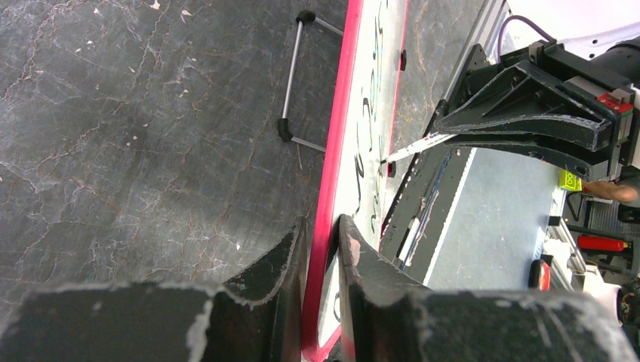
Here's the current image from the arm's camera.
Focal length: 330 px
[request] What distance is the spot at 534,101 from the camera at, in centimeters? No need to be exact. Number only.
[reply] 26
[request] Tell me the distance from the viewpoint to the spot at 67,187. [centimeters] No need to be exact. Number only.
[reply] 24
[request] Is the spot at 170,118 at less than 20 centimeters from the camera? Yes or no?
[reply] No.
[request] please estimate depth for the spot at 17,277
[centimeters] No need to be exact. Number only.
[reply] 22
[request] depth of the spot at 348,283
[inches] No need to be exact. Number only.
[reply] 3
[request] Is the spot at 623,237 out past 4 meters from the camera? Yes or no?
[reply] No.
